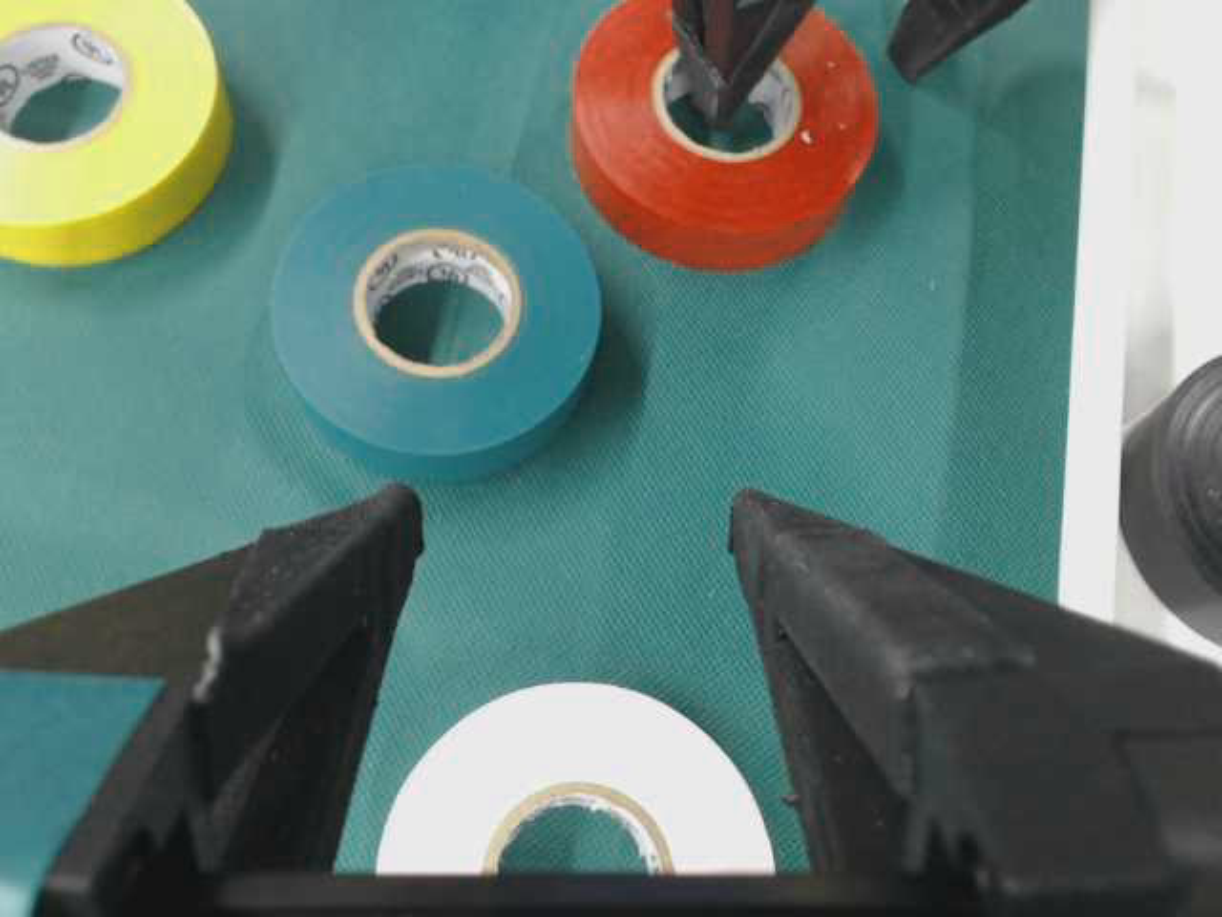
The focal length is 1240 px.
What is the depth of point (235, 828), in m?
0.12
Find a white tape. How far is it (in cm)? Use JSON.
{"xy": [575, 774], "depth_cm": 23.7}
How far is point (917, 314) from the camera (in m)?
0.30
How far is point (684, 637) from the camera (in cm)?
26.8
